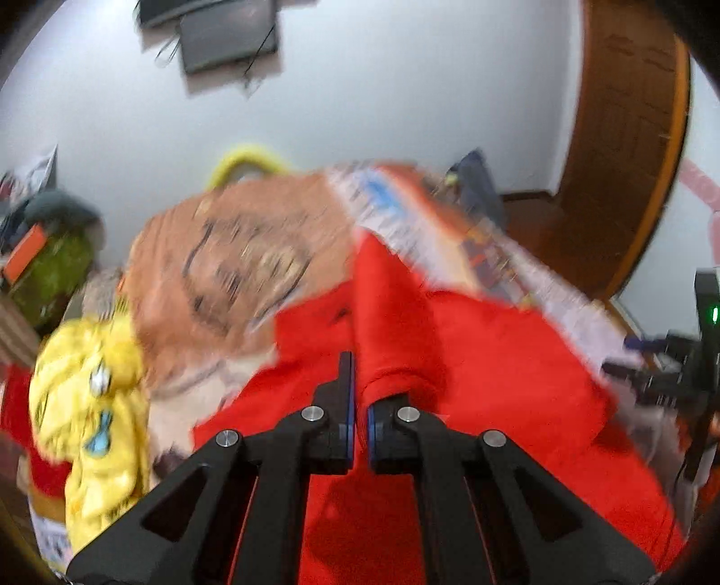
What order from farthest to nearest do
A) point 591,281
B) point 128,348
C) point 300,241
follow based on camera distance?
1. point 591,281
2. point 300,241
3. point 128,348

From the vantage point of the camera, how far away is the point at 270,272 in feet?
1.425

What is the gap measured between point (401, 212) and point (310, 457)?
1.482 feet

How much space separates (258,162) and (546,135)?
5.996ft

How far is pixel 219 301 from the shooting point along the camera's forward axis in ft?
1.266

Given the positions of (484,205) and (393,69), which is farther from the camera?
(484,205)

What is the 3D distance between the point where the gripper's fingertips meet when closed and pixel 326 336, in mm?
215

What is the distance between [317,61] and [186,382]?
118.1cm

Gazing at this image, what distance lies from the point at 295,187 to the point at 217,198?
0.167 metres

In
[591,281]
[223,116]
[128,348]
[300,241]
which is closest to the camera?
[128,348]

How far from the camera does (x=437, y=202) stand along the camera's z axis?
558 millimetres

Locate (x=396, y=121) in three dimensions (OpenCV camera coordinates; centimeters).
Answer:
(16.7, -80.0, 112.3)

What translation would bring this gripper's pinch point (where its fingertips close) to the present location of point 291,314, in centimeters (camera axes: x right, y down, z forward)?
(-9.2, -0.3, 22.9)

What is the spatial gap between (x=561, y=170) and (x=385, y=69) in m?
1.502

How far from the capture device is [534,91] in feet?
3.642

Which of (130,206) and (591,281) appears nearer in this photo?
(130,206)

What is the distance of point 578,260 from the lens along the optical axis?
4.123 ft

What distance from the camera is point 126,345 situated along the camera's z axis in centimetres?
30.5

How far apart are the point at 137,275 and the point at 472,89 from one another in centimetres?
156.6

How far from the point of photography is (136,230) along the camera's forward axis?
3.334ft

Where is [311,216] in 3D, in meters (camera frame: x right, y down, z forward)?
(-0.093, -0.140, 0.502)

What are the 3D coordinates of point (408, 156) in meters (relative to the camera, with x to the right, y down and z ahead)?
(0.242, -0.682, 1.279)

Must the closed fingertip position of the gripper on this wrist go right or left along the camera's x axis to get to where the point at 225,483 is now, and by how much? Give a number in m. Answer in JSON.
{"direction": "left", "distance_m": 0.034}

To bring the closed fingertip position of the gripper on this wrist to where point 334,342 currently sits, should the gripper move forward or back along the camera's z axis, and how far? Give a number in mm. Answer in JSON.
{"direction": "forward", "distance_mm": 205}

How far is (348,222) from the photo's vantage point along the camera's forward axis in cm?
48.3

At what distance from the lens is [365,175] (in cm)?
55.8

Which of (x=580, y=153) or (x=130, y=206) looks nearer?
(x=130, y=206)
